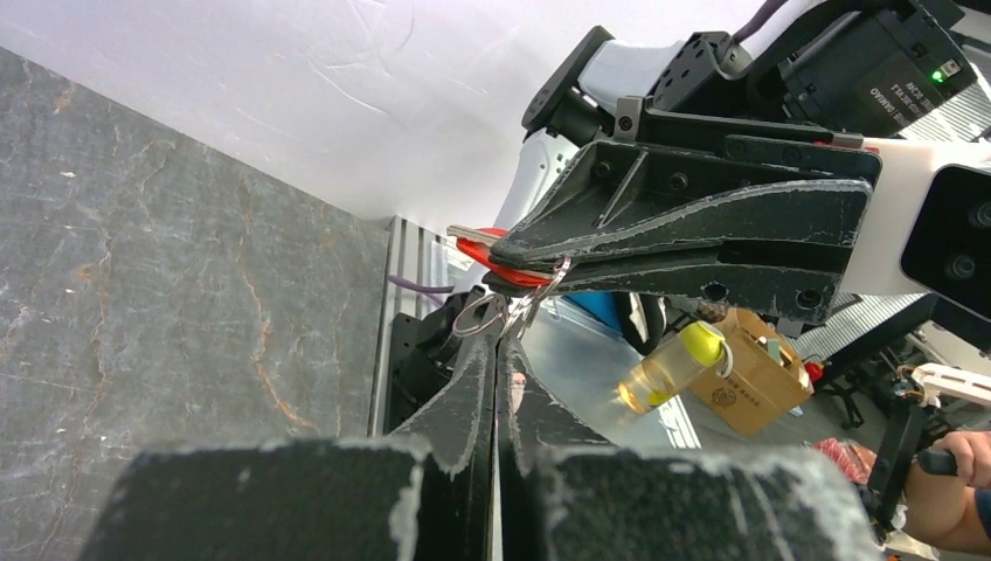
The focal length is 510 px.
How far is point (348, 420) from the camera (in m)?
0.479
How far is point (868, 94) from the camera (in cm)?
21.9
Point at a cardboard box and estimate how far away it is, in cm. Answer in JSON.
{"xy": [762, 390], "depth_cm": 274.0}
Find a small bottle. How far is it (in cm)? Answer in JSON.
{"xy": [690, 353], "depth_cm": 73.6}
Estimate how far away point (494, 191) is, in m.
0.753
